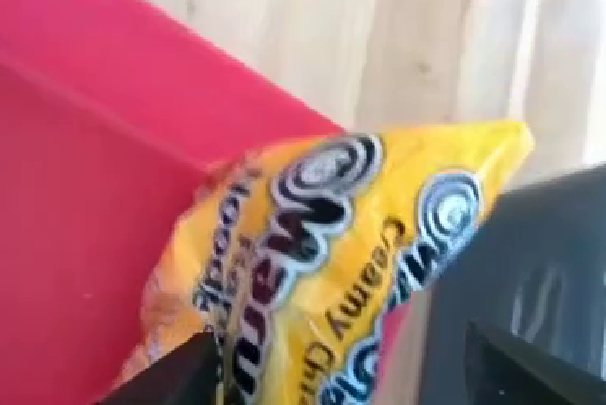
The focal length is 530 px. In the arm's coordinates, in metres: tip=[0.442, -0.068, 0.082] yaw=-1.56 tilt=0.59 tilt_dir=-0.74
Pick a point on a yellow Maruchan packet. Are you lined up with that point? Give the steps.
Yellow Maruchan packet: pixel (330, 223)
Spot straight below the gripper: (329, 363)
Gap right in the picture ≈ -0.011 m
Gap up in the picture ≈ 0.025 m
Picture right, in the arm's axes = (cos(yaw), sin(yaw)) = (cos(-1.56), sin(-1.56)) = (0.011, -1.000)
Picture up, in the arm's axes = (-sin(yaw), cos(yaw)) = (1.000, 0.011)
Move = gap right * picture right + gap up * picture up = -0.011 * (0.011, -1.000) + 0.025 * (1.000, 0.011) = (0.025, 0.011) m
New position = tip + move = (0.442, -0.068) + (0.025, 0.011) = (0.467, -0.057) m
Length of the move = sqrt(0.025^2 + 0.011^2) = 0.027 m
Lined up (within 0.02 m)? 0.027 >= 0.02, so no
